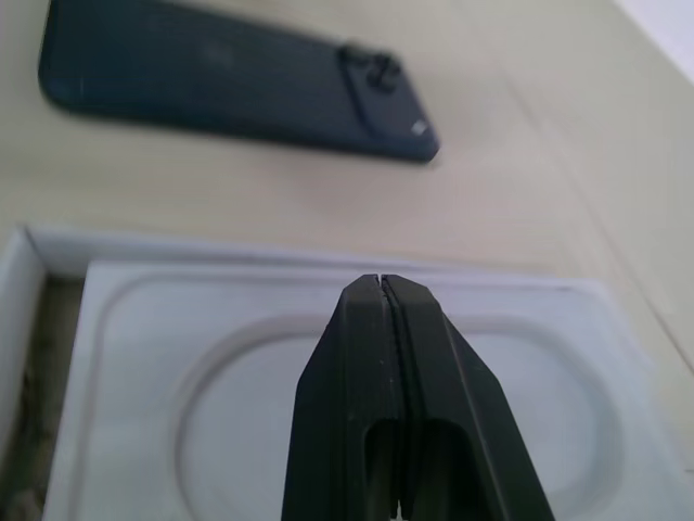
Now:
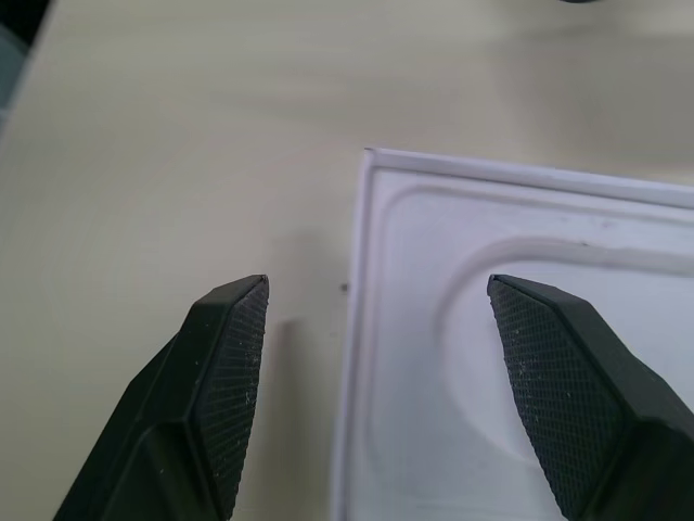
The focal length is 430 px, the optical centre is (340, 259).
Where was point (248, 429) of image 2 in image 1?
on the gripper
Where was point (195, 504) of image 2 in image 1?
on the gripper
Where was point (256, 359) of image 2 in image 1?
on the gripper
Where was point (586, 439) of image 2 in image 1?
on the gripper
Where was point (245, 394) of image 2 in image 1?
on the gripper
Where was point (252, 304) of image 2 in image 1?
on the gripper
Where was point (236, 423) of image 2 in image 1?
on the gripper
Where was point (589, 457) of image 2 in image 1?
on the gripper
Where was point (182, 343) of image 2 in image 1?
on the gripper
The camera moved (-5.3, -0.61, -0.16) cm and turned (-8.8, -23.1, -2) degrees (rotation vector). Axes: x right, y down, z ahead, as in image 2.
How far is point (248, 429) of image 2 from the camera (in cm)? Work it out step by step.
Same point in image 1: it moves with the camera, so can't triangulate
Estimated depth: about 8.0 cm
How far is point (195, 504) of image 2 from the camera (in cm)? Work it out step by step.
Same point in image 1: it moves with the camera, so can't triangulate
Estimated depth: about 6.3 cm
